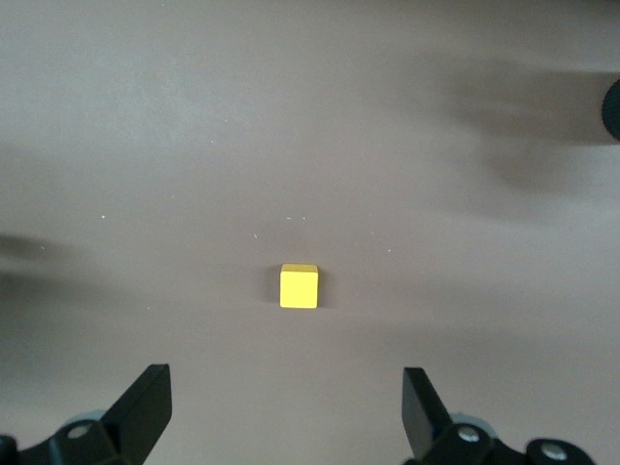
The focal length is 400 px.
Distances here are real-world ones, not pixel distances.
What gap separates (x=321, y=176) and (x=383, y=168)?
0.087 metres

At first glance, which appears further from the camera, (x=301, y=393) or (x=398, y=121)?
(x=301, y=393)

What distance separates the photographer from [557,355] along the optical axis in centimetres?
58.7

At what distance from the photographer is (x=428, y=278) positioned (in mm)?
574

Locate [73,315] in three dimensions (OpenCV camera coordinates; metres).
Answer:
(-0.354, 0.125, 0.593)

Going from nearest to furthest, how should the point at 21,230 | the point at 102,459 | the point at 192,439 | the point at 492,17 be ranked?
1. the point at 102,459
2. the point at 492,17
3. the point at 21,230
4. the point at 192,439

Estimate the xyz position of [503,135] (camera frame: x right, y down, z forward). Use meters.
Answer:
(0.271, -0.135, 0.545)

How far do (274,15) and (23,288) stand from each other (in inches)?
21.07

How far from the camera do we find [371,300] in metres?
0.581

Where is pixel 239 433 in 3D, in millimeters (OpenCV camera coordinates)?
(-109, 313, 615)

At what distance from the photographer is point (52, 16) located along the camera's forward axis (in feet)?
1.762

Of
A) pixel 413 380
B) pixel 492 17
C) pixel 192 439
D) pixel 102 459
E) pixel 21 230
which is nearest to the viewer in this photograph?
pixel 102 459

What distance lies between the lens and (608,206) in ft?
1.820

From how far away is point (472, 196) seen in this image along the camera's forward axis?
55.7cm

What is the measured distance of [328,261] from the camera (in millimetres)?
574

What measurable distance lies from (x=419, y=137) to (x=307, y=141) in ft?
0.514

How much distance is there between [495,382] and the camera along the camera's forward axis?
59.4 cm

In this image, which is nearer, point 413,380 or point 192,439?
point 413,380

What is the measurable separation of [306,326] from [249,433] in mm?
198

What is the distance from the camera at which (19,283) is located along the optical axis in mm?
588

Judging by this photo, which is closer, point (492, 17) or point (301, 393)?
point (492, 17)

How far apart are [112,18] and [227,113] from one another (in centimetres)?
19.8

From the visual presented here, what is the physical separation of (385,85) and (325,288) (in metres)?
0.297
